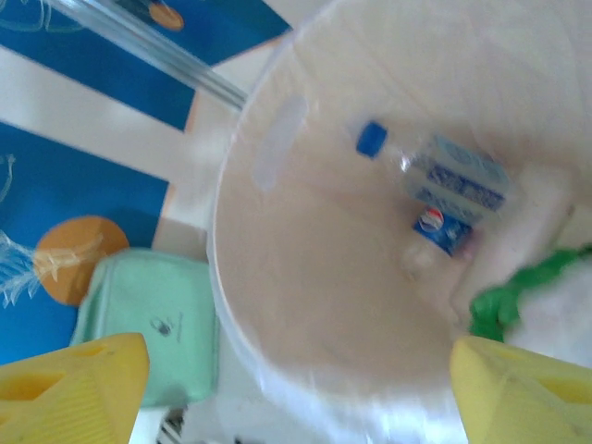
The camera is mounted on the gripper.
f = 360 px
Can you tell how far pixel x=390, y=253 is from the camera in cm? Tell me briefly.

Depth: 43.4cm.

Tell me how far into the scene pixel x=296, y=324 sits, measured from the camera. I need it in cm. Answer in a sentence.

Pixel x=296, y=324 sits about 27.5cm away.

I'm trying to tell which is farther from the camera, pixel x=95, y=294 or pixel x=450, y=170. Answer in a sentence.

That would be pixel x=95, y=294.

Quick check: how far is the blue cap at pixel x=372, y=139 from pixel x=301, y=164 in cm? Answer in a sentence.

I'd say 7.2cm.

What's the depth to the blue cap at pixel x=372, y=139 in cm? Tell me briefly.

Roughly 34.3cm from the viewpoint.

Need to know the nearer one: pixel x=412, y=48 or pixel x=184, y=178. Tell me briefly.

Pixel x=412, y=48.

